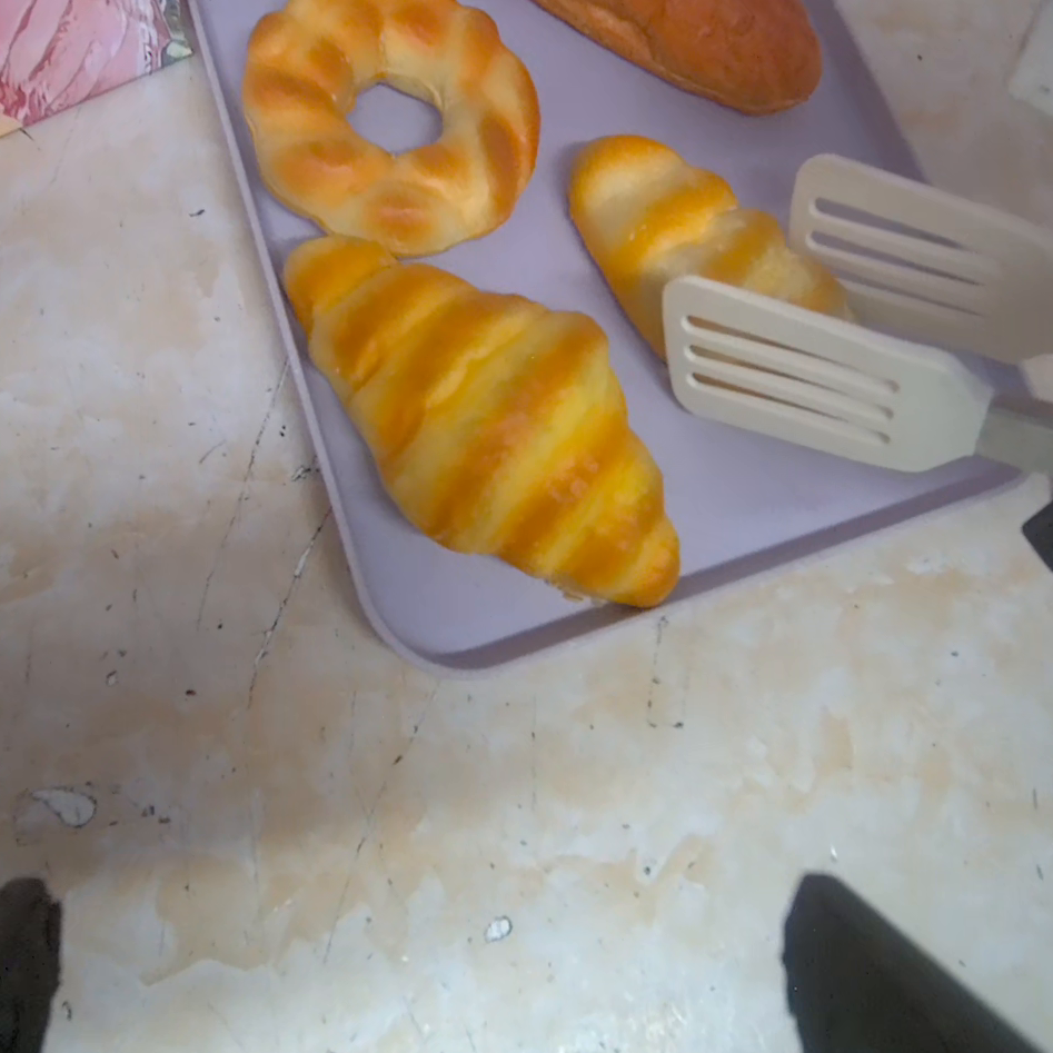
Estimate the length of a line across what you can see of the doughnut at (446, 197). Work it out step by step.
Real size ≈ 10.0 cm
Edges: (250, 133), (536, 96)
Size in the image = √((536 - 250)² + (133 - 96)²) = 288 px
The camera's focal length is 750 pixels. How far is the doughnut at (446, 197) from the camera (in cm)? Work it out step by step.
Distance from the camera = focal length · real size / size in the image = 750 · 10.0 / 288 = 26.0 cm
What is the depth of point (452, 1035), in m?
0.207
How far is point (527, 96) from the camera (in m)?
0.265
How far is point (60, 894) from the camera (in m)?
0.201
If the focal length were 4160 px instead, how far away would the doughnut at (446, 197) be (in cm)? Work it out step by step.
Distance from the camera = focal length · real size / size in the image = 4160 · 10.0 / 288 = 144.4 cm
